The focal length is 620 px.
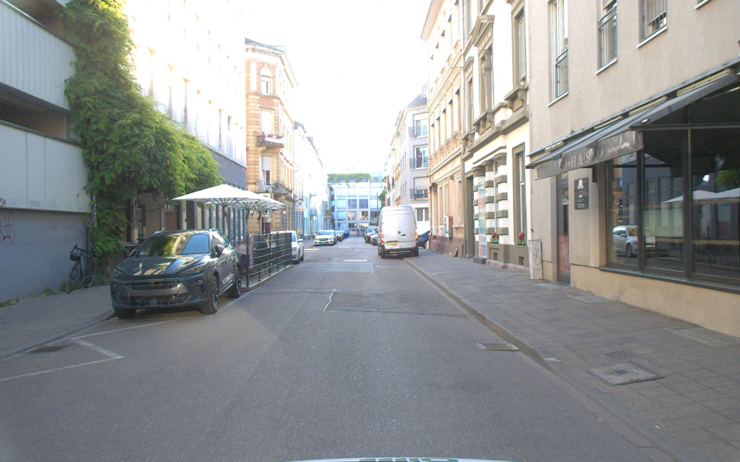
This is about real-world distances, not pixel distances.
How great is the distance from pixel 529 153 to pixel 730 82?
9.87m

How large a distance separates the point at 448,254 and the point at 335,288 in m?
16.2

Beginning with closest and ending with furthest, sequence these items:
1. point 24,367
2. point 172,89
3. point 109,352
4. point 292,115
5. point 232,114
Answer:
point 24,367
point 109,352
point 172,89
point 232,114
point 292,115

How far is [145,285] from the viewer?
11035mm

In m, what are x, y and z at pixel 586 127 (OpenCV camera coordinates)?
(4.31, -1.95, 12.74)

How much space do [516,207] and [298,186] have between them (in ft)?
187

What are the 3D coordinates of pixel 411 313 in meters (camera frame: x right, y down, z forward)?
(0.69, 1.60, 12.01)

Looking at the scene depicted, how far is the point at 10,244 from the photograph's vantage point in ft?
41.9

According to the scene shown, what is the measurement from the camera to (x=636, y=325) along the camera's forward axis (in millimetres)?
8990

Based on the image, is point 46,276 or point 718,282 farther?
point 46,276

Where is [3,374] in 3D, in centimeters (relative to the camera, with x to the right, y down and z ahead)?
(-447, 168, 746)

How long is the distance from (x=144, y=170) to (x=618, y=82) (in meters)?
11.6

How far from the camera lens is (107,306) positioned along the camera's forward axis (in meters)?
13.0

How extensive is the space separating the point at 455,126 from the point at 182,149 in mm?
14930

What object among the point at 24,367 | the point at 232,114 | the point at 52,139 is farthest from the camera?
the point at 232,114

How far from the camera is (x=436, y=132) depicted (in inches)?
1480

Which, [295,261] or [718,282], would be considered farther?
[295,261]

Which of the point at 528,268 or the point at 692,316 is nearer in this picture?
the point at 692,316

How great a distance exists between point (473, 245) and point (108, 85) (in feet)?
53.4

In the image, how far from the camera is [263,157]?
54615 millimetres

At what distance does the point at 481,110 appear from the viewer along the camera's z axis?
23.4 metres

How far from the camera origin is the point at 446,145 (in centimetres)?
3229

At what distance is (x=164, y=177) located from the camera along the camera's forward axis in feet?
57.3
